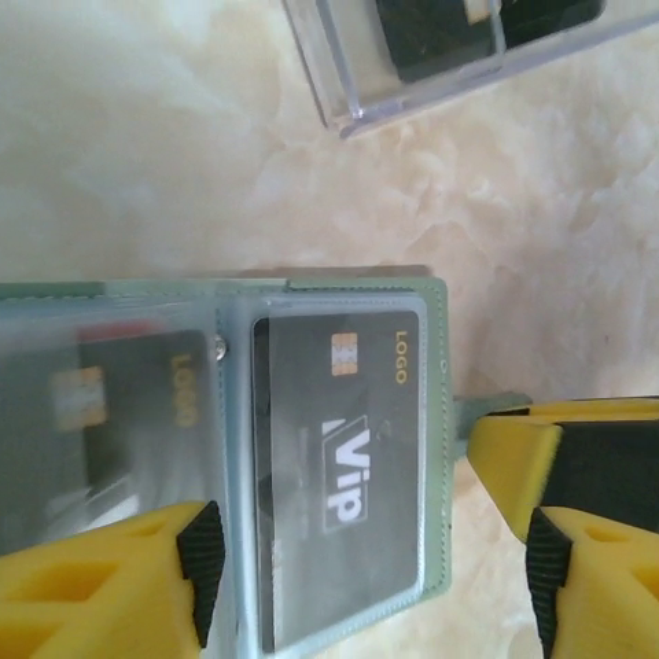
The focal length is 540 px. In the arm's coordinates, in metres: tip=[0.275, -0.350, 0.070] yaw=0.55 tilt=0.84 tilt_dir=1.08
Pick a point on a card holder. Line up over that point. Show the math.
Card holder: pixel (231, 455)
Going straight down, the gripper lands at: (239, 469)
Offset right in the image ≈ -0.002 m
Offset up in the image ≈ 0.003 m
Image right, in the arm's axes = (cos(yaw), sin(yaw)) = (cos(0.55), sin(0.55)) = (0.853, 0.523)
Image up, in the arm's axes = (-sin(yaw), cos(yaw)) = (-0.523, 0.853)
Move = offset right × image right + offset up × image up = -0.002 × (0.853, 0.523) + 0.003 × (-0.523, 0.853) = (-0.003, 0.002) m
New position = tip + move = (0.275, -0.350) + (-0.003, 0.002) = (0.272, -0.348) m
Length of the move = √((-0.003)² + 0.002²) = 0.004 m
Lined up before the move (within 0.02 m)? 0.004 < 0.02, so yes
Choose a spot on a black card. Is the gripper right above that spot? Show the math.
Black card: pixel (341, 481)
Going straight down, the gripper lands at: (239, 469)
Offset right in the image ≈ 0.031 m
Offset up in the image ≈ -0.011 m
Image right, in the arm's axes = (cos(yaw), sin(yaw)) = (cos(0.55), sin(0.55)) = (0.853, 0.523)
Image up, in the arm's axes = (-sin(yaw), cos(yaw)) = (-0.523, 0.853)
Move = offset right × image right + offset up × image up = 0.031 × (0.853, 0.523) + (-0.011) × (-0.523, 0.853) = (0.032, 0.007) m
New position = tip + move = (0.275, -0.350) + (0.032, 0.007) = (0.307, -0.343) m
Length of the move = √(0.032² + 0.007²) = 0.033 m
Lined up (within 0.02 m)? 0.033 ≥ 0.02, so no
